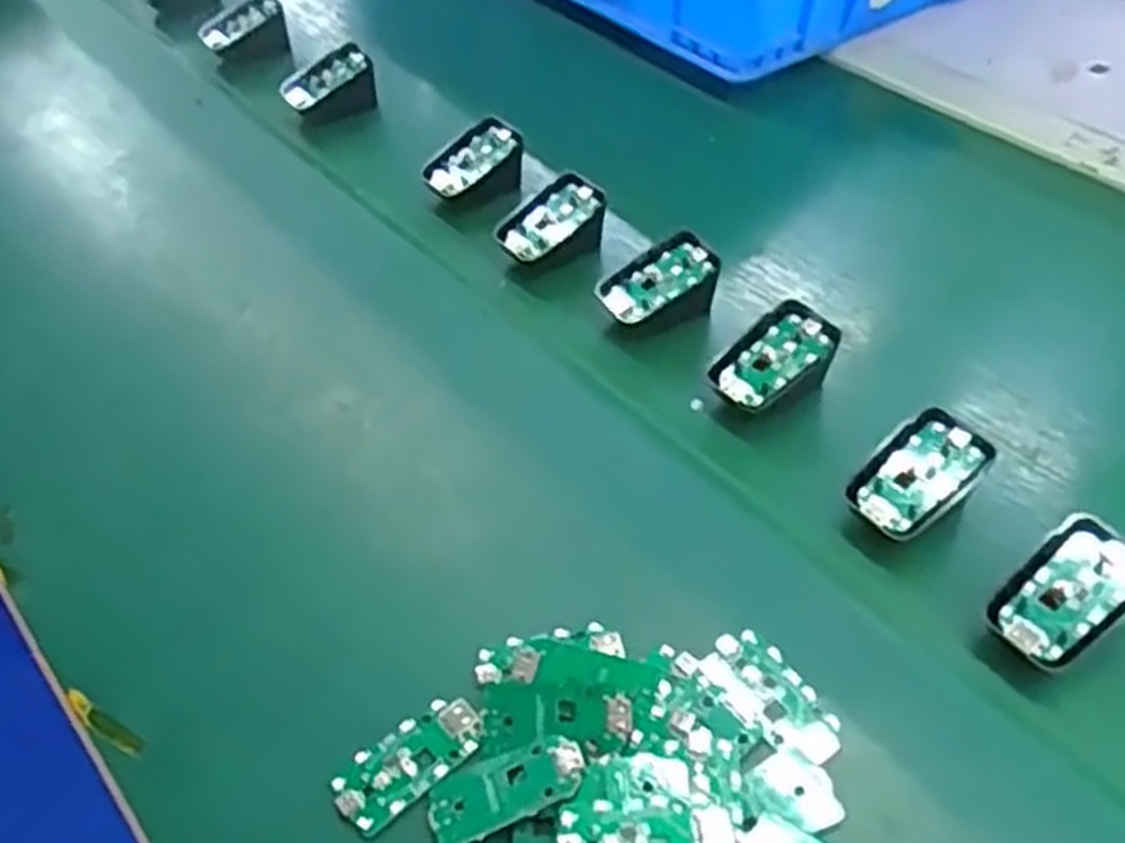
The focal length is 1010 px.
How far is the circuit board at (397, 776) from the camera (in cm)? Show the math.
Opposite edges: (340, 816), (473, 705)
Actual size ≈ 7.2 cm
Size in the image = √((473 - 340)² + (816 - 705)²) = 173 px
Distance from the camera = focal length · actual size / size in the image = 1010 · 7.2 / 173 = 42.0 cm
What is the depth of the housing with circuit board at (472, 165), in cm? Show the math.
Opposite edges: (422, 169), (521, 169)
Actual size ≈ 6.9 cm
Size in the image = 521 - 422 = 99 px
Distance from the camera = focal length · actual size / size in the image = 1010 · 6.9 / 99 = 70.4 cm
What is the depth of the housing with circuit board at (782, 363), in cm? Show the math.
Opposite edges: (731, 406), (824, 318)
Actual size ≈ 7.0 cm
Size in the image = √((824 - 731)² + (406 - 318)²) = 128 px
Distance from the camera = focal length · actual size / size in the image = 1010 · 7.0 / 128 = 55.2 cm
